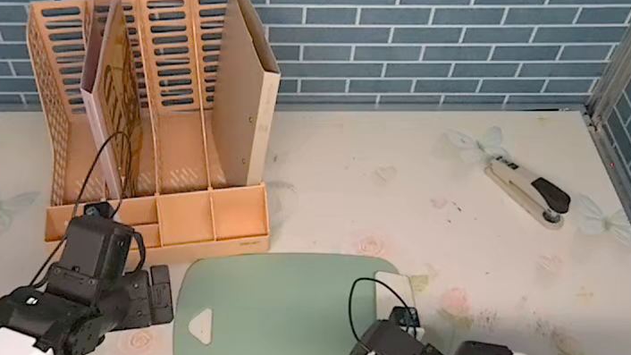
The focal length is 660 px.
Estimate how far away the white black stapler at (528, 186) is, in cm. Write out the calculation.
Edges: (492, 158), (563, 214)
Real size ≈ 14.7 cm
Size in the image = √((563 - 492)² + (214 - 158)²) = 90 px
Depth = focal length × real size / size in the image = 660 × 14.7 / 90 = 107.8 cm
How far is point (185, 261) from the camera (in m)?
1.018
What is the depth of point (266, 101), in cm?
88.3
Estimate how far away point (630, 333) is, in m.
0.955
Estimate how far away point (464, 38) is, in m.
1.153
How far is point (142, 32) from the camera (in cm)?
106.3
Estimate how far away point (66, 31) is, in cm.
103.5
